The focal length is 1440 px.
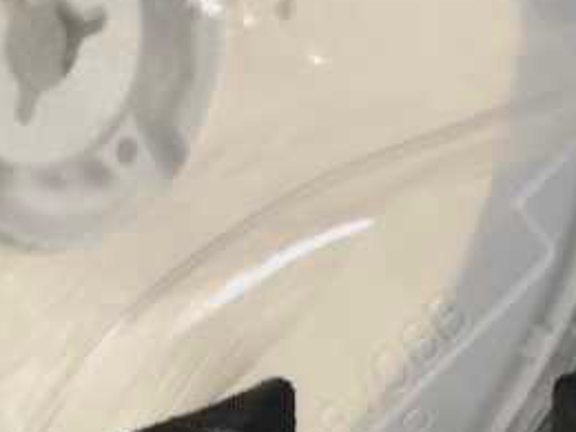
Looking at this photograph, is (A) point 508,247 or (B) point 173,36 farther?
(B) point 173,36

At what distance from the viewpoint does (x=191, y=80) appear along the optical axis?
199 millimetres

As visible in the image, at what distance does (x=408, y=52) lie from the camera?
18.1 centimetres

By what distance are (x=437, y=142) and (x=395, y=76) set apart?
0.010 meters

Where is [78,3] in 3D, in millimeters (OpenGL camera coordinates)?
(-29, 30, -209)

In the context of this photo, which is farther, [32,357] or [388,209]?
[32,357]

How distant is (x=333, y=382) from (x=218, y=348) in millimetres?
18

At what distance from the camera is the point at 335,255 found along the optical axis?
0.609 ft

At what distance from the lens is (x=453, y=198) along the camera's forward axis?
0.582 ft

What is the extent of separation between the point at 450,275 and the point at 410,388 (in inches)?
0.61

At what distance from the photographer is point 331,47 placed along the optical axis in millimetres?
188

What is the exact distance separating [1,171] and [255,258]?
1.78 inches

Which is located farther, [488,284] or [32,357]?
[32,357]

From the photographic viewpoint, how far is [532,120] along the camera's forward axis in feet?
0.564

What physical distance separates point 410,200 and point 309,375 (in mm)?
27

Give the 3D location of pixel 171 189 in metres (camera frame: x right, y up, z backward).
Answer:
(-0.016, 0.004, -0.200)

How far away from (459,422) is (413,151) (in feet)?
0.112

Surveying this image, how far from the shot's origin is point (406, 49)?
7.15 inches

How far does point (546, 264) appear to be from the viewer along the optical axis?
171mm

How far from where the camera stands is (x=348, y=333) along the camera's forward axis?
0.605 feet

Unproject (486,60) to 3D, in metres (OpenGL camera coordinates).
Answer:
(0.024, 0.019, -0.176)
